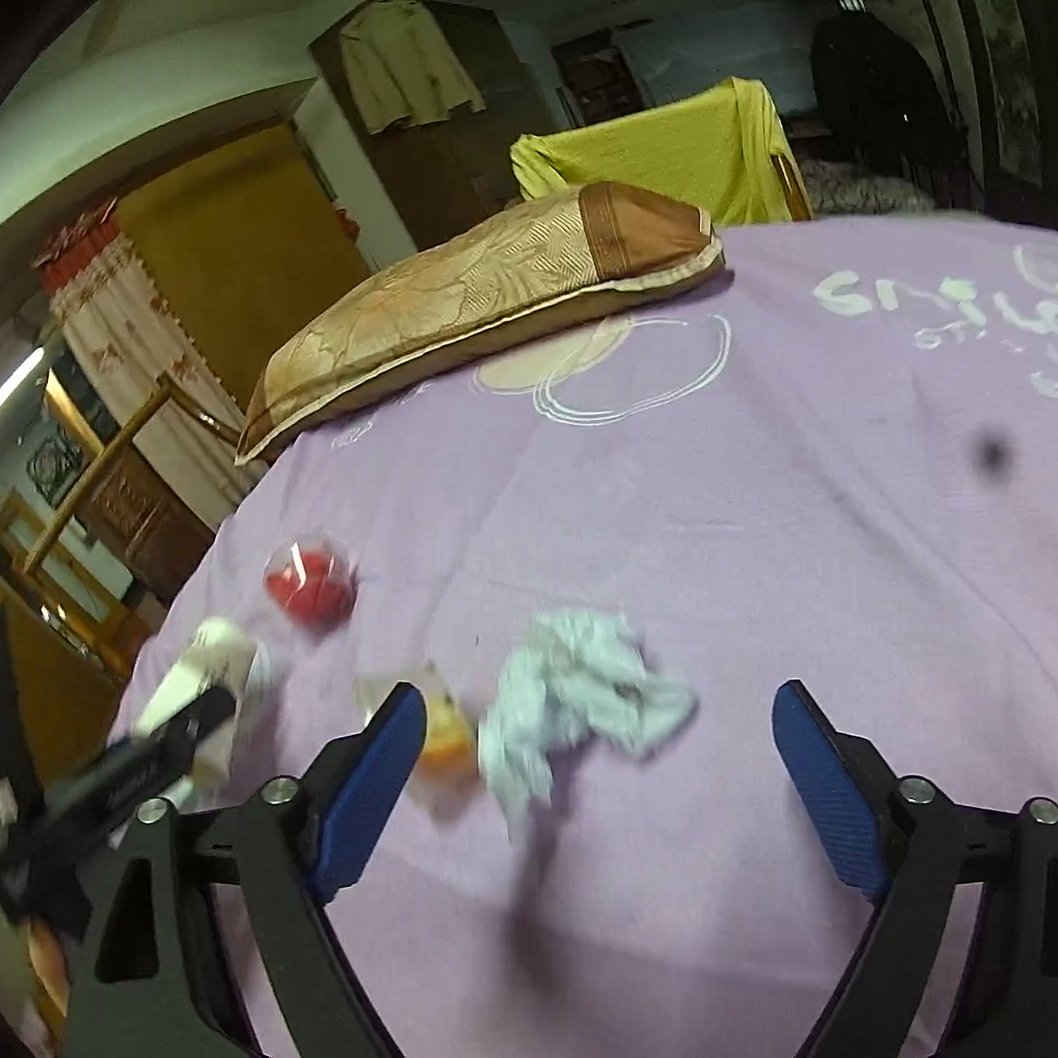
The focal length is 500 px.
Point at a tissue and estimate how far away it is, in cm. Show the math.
Position in the image: (583, 709)
Endpoints: (476, 761), (642, 652)
Size in the image = √((642 - 476)² + (761 - 652)²) = 199 px
Real size ≈ 6.2 cm
Depth = focal length × real size / size in the image = 500 × 6.2 / 199 = 15.6 cm
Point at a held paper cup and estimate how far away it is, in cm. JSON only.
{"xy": [198, 683], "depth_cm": 18.2}
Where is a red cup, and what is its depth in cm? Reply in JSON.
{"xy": [309, 580], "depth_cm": 23.5}
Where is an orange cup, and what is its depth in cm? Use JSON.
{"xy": [442, 747], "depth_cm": 15.3}
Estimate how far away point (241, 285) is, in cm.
137.5
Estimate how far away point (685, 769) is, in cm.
14.8
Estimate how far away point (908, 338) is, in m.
0.249
